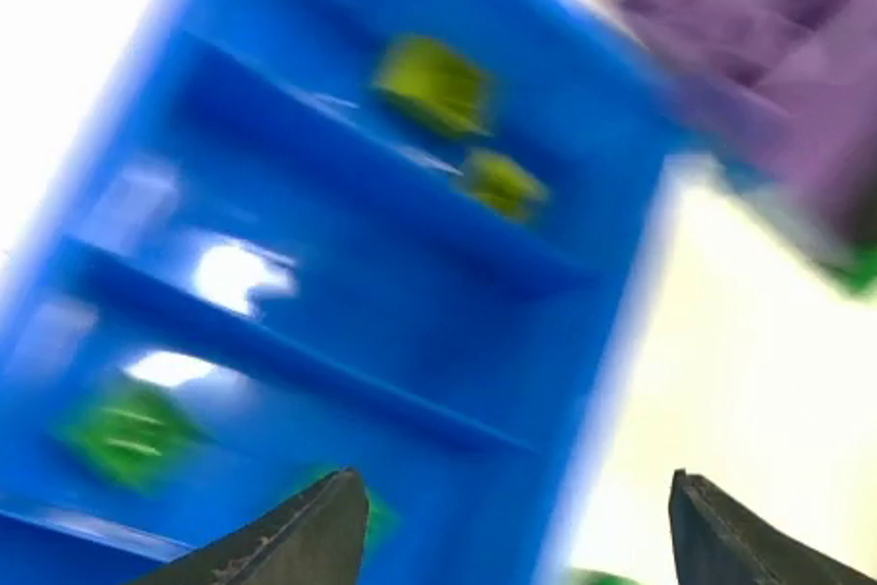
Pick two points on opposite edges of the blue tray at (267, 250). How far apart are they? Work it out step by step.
Physical size ≈ 18.6 cm
Opposite edges: (23, 283), (570, 449)
Apparent size = √((570 − 23)² + (449 − 283)²) = 572 px
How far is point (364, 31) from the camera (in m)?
0.341
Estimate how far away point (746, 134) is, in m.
0.134
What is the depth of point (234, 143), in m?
0.308
